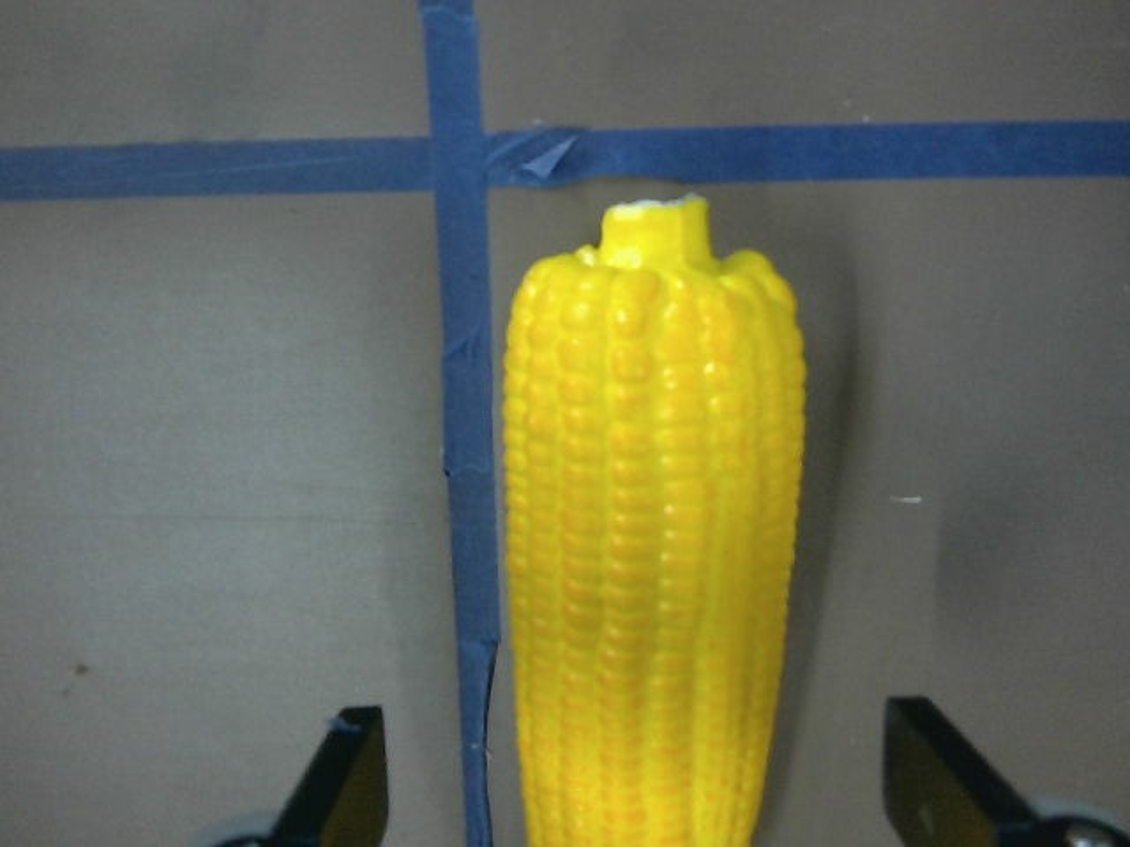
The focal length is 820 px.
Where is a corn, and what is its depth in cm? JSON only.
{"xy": [654, 397], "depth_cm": 12.2}
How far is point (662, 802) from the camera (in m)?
0.14
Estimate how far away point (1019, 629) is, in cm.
17.7
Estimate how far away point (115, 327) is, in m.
0.17
